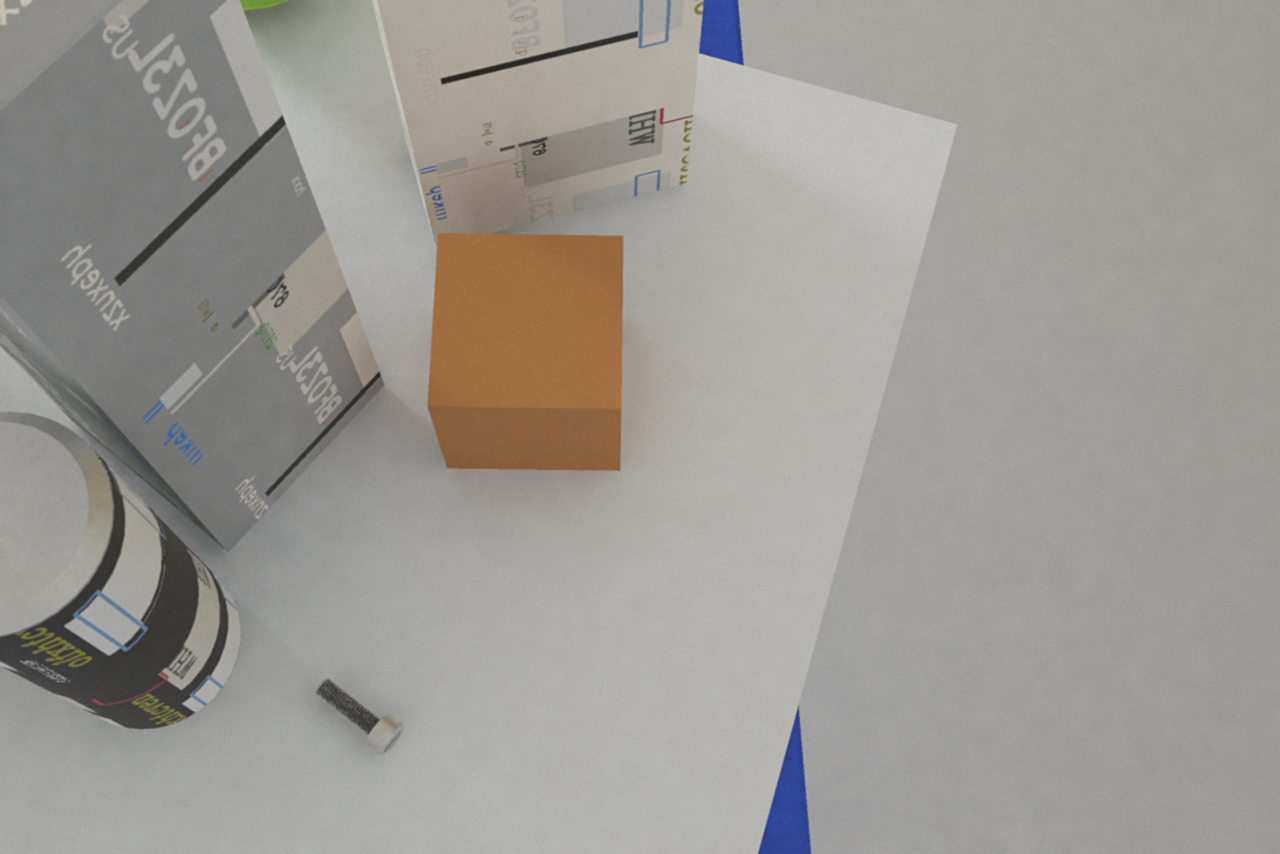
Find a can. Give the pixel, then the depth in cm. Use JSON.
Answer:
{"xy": [102, 587], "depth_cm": 34.3}

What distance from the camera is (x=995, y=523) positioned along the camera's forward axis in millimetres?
1258

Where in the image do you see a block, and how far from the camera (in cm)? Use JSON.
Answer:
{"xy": [527, 351], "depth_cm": 43.7}

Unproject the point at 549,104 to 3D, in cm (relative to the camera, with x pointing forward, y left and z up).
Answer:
(44.8, 2.7, 9.6)

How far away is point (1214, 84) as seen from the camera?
1.410 meters

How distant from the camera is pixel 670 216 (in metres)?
0.515

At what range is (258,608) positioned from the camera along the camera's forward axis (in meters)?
0.466

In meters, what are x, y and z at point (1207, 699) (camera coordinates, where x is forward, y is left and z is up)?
(1.210, -0.455, -0.218)

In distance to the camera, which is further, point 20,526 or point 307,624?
point 307,624

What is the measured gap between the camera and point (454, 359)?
1.429 feet

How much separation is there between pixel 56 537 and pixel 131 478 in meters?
0.149

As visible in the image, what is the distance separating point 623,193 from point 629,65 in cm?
7.6

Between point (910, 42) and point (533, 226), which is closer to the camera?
point (533, 226)

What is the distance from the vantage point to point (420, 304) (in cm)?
50.2

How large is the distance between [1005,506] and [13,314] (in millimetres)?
1051

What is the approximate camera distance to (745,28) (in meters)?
1.423

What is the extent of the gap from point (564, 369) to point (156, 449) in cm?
11.5

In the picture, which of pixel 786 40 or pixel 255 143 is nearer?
pixel 255 143

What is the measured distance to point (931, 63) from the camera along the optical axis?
1413mm
